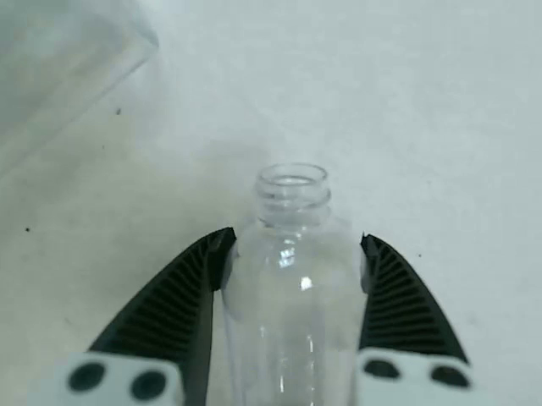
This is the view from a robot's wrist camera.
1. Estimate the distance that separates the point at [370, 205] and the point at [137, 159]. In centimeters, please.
8.4 centimeters.
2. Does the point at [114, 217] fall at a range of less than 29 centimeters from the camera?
Yes.
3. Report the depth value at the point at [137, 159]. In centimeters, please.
13.0 centimeters.
